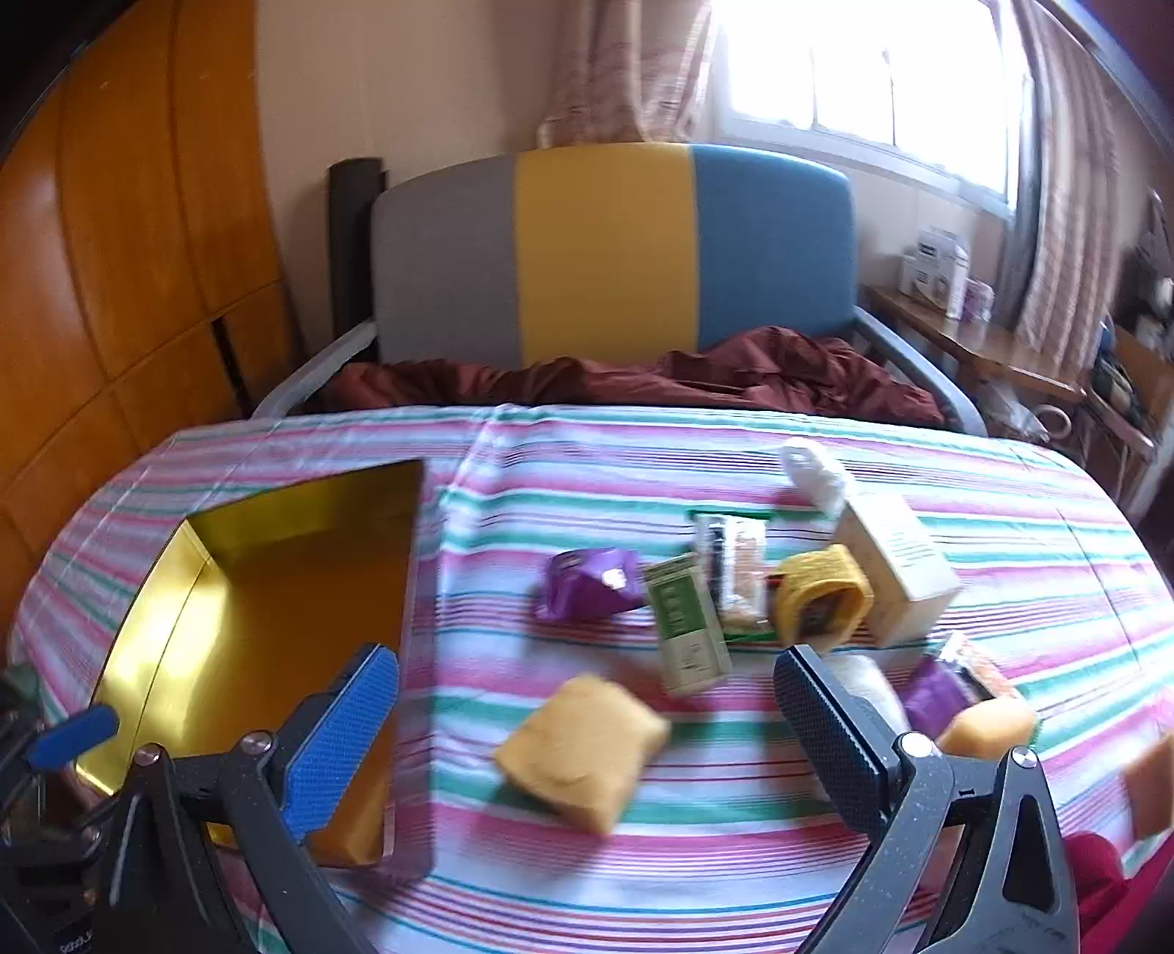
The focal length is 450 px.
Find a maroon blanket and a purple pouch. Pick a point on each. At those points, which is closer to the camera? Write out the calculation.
Maroon blanket: at (764, 369), depth ≈ 61.0 cm
Purple pouch: at (588, 584), depth ≈ 27.2 cm
Depths: 27.2 < 61.0
Answer: purple pouch
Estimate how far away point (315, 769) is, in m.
0.062
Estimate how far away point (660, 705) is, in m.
0.235
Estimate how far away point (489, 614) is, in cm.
28.9
